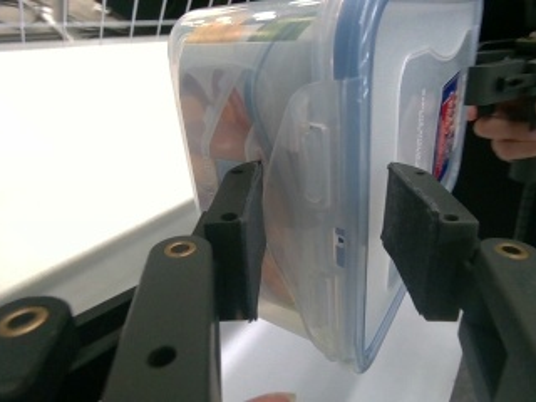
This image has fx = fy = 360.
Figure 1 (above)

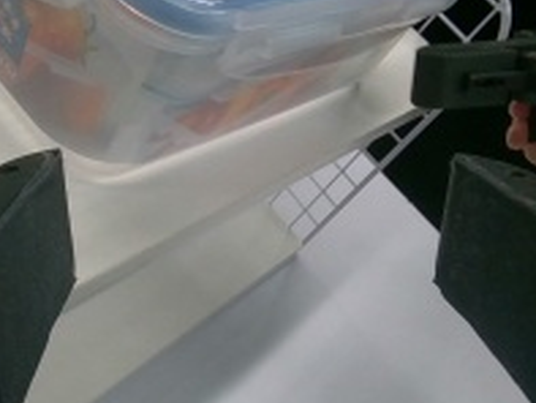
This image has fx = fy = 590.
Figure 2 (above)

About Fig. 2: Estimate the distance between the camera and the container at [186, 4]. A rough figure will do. Close to 13 cm.
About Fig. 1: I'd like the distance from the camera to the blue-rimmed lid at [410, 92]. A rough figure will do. Close to 16 cm.
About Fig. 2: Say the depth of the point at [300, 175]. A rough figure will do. 23 cm or so.
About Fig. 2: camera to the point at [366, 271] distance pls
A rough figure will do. Approximately 55 cm.
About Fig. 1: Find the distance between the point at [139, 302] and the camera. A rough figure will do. I'd say 6 cm.
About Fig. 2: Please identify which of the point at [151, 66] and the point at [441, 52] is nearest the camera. It looks like the point at [151, 66] is nearer.
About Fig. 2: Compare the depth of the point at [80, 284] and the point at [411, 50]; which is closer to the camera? It's the point at [80, 284].
